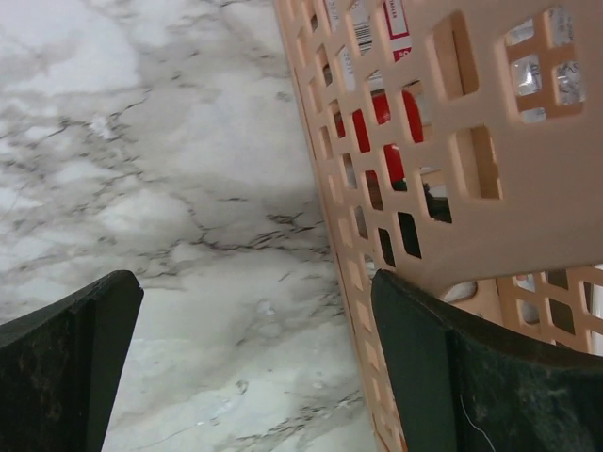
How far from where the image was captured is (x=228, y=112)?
195 mm

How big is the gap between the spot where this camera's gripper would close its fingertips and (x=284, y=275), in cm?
6.3

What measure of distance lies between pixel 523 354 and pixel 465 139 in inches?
2.09

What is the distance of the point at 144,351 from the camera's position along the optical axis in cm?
20.4

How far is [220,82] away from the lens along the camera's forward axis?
193mm

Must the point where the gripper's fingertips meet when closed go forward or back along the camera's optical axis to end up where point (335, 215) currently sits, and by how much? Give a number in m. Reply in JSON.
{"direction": "forward", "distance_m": 0.045}

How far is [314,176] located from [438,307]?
112mm

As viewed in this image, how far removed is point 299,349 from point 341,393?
0.116ft

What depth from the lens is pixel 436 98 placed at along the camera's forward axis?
104 mm

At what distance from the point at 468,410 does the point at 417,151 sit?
6.7 centimetres

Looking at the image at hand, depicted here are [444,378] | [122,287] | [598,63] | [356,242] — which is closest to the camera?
[598,63]

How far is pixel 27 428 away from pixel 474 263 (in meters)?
0.109

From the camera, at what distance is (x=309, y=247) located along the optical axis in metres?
0.211

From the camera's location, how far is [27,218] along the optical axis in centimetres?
18.6

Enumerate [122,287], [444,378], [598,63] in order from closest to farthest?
[598,63] < [444,378] < [122,287]

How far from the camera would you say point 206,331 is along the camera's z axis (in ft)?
0.683

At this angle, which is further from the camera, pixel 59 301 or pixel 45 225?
pixel 45 225

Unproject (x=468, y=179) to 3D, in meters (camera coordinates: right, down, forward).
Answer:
(0.042, -0.012, 0.107)

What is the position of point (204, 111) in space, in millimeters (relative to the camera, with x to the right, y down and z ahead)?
(-47, -55, 193)

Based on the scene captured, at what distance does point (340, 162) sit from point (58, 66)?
0.137 metres

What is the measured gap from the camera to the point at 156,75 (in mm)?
187

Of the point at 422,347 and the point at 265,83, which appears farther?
the point at 265,83

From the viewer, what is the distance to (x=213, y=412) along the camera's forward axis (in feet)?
0.704

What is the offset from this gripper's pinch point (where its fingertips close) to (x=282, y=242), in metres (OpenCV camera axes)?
(0.008, -0.011, 0.060)

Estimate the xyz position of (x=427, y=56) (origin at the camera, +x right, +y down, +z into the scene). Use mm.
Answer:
(31, -42, 105)

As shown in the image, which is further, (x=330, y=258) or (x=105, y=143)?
(x=330, y=258)

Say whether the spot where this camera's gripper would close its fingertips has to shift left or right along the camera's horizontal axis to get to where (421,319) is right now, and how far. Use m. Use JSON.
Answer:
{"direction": "right", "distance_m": 0.048}
